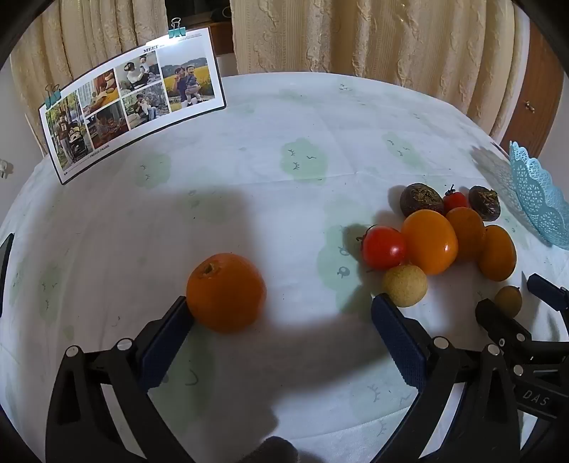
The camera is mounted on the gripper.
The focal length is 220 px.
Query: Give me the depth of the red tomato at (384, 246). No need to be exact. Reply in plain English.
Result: The photo places the red tomato at (384, 246) at a depth of 11 centimeters.
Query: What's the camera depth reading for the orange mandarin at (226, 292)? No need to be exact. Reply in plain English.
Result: The distance between the lens and the orange mandarin at (226, 292) is 9 centimeters.
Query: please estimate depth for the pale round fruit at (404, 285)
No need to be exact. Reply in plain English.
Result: Along the camera's viewing axis, the pale round fruit at (404, 285) is 10 centimeters out.
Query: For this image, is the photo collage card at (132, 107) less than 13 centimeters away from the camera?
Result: No
